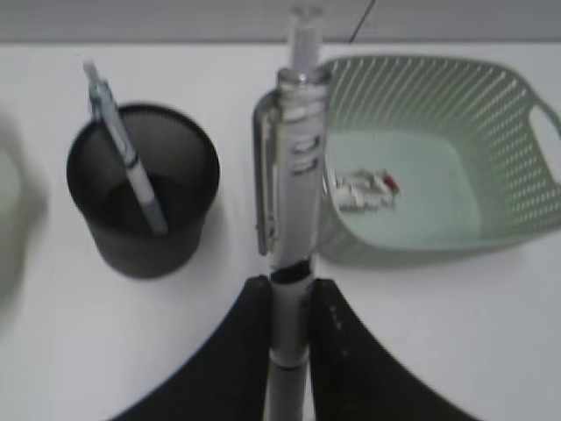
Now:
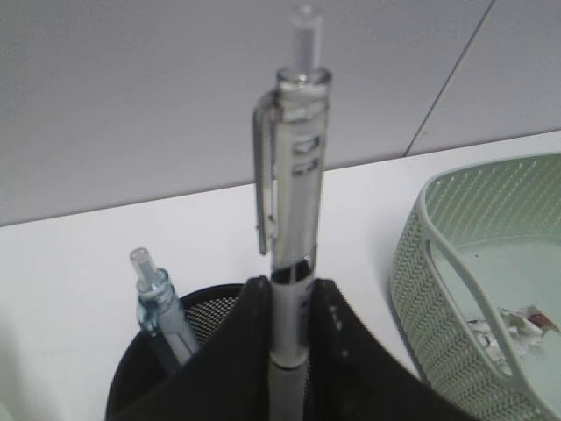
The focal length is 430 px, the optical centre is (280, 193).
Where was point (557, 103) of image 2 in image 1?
[495, 17]
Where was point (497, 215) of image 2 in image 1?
[394, 103]
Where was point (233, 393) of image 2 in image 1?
on the gripper
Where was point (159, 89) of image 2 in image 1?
out of view
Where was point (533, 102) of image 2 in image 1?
[471, 12]
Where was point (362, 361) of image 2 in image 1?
on the gripper
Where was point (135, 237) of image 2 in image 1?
[107, 72]
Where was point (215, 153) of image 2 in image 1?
[176, 12]
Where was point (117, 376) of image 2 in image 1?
[71, 141]
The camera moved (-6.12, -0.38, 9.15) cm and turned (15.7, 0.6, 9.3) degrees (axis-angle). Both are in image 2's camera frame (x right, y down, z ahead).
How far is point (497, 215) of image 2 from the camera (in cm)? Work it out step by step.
Match in image 1: (394, 103)
Lens distortion: small
With the camera's turn undone = (394, 103) rotated by (-15.7, -0.6, -9.3) degrees = (380, 205)
Parallax in x = 380 - 497 = -117 px
Pixels from centre = 380 - 280 = 100 px
Depth = (focal length × move right - pixels from centre × move ahead) / parallax = (430 × (-6.12) - 100 × 9.15) / (-117) = (-2631.6 - 915) / (-117) = -3546.6 / (-117) = 30.3 cm
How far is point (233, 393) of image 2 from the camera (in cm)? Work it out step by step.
Match in image 1: it moves with the camera, so can't triangulate
Estimated depth ≈ 6.7 cm
